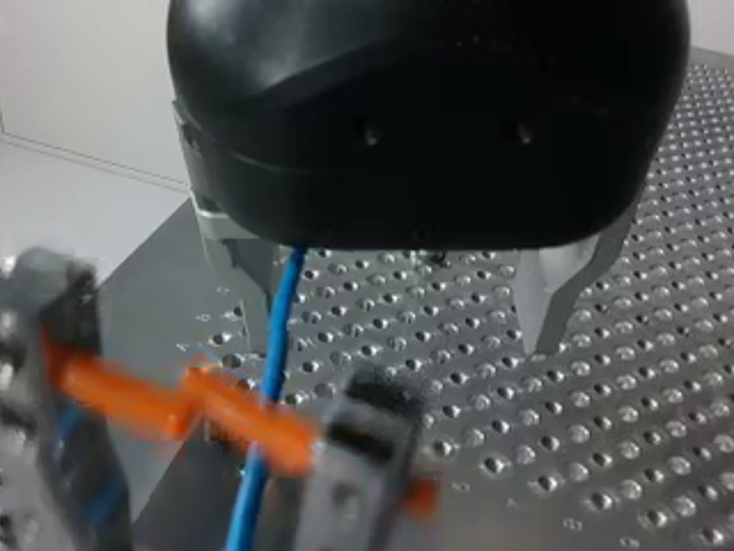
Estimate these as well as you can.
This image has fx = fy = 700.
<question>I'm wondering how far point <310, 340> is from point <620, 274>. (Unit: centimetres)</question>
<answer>Approximately 18.2cm.</answer>
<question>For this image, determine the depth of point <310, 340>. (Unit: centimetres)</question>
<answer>Approximately 30.0cm.</answer>
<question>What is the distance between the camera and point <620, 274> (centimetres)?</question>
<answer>Approximately 38.0cm.</answer>
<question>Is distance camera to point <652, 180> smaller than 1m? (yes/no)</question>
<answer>Yes.</answer>
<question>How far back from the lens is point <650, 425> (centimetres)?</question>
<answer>Approximately 29.2cm.</answer>
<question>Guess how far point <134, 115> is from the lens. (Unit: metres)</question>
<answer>Approximately 1.564m.</answer>
